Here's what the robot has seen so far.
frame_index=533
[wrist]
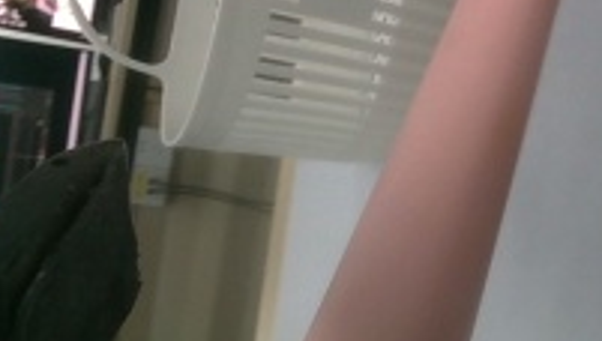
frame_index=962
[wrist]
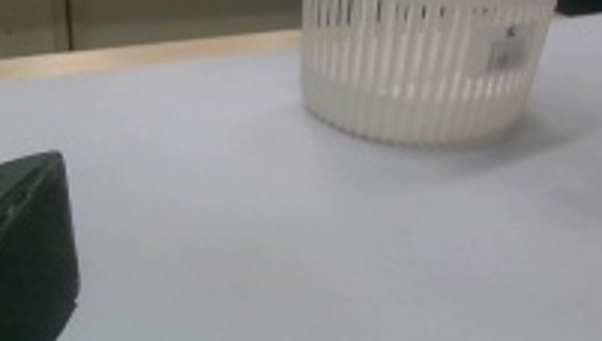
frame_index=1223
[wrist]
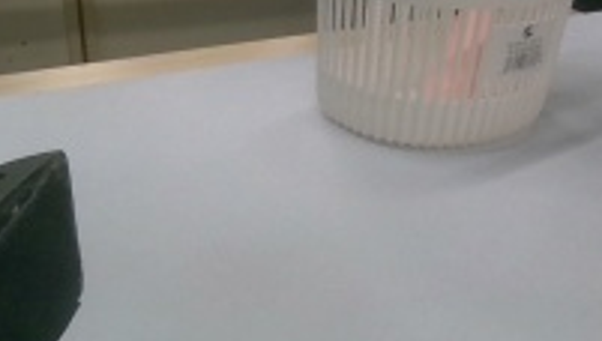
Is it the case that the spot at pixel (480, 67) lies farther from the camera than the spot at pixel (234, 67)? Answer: Nope
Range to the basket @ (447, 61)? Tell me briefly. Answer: Depth: 13.0 in.
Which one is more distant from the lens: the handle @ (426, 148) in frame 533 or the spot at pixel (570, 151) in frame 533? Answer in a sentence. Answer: The spot at pixel (570, 151) in frame 533 is further away.
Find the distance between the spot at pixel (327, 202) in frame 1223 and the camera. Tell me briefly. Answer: Around 12.2 in.
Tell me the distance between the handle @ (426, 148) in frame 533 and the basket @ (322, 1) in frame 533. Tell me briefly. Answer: Somewhere around 6.3 in.
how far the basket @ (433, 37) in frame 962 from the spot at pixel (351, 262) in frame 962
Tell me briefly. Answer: roughly 5.1 in
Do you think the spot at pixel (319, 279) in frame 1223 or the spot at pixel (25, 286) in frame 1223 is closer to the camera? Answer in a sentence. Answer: The spot at pixel (25, 286) in frame 1223 is in front.
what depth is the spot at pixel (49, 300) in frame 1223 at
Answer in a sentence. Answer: I'd say 3.5 in.
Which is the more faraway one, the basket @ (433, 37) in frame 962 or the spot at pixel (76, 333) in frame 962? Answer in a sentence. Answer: The farther one is the basket @ (433, 37) in frame 962.
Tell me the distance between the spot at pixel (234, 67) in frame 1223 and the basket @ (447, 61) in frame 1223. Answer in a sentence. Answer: I'd say 6.8 in.
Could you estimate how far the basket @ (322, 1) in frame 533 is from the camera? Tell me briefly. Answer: Maybe 9.2 in.
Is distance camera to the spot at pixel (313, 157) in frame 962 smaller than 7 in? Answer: Nope
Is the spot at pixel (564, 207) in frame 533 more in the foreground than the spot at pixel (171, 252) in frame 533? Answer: Yep
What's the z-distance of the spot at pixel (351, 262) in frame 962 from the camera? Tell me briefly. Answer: Around 10.6 in.
